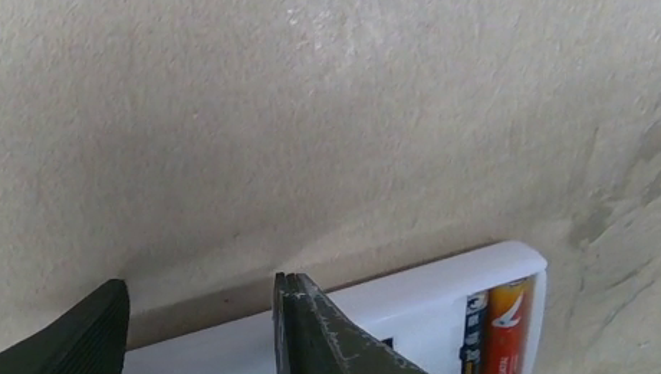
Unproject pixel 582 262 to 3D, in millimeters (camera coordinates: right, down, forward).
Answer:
(78, 24, 208)

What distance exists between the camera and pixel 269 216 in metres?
0.153

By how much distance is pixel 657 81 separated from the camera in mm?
184

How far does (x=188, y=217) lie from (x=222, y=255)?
14 mm

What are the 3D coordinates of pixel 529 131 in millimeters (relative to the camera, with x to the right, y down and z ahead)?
(52, -15, 174)

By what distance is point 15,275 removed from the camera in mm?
132

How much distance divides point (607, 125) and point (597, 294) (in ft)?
0.208

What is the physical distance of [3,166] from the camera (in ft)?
0.395

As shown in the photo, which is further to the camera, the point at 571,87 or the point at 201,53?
the point at 571,87

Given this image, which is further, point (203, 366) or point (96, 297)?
point (203, 366)

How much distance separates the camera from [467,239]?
18.3 cm

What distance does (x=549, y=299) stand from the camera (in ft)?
0.689

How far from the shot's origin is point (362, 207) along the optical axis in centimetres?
16.3

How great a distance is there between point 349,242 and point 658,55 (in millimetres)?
98

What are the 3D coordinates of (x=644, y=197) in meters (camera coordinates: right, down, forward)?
(0.095, 0.003, 0.204)

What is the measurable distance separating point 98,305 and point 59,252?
27 millimetres

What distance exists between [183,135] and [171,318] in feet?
0.164

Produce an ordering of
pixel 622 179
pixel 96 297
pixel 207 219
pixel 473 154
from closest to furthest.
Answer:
pixel 96 297 → pixel 207 219 → pixel 473 154 → pixel 622 179

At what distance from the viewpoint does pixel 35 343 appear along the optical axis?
94 millimetres

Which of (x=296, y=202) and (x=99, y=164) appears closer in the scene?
(x=99, y=164)

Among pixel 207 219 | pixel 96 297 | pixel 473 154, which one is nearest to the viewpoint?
pixel 96 297

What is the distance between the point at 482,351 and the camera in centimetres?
18.2

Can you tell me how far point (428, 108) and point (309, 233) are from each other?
0.043m
